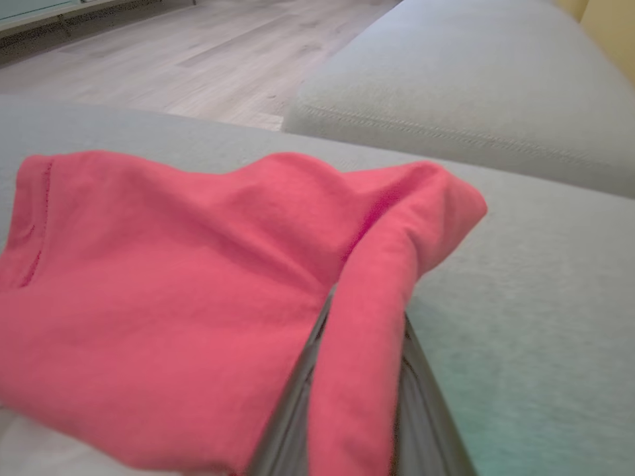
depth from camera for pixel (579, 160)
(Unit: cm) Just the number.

35.4

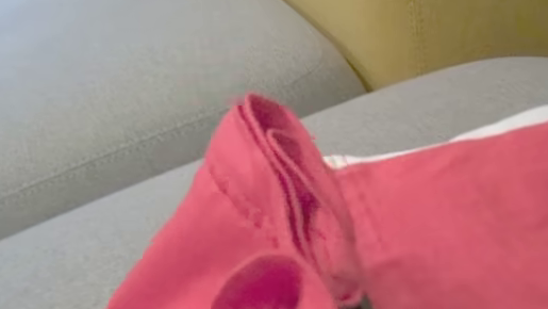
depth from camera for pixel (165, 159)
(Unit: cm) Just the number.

48.5

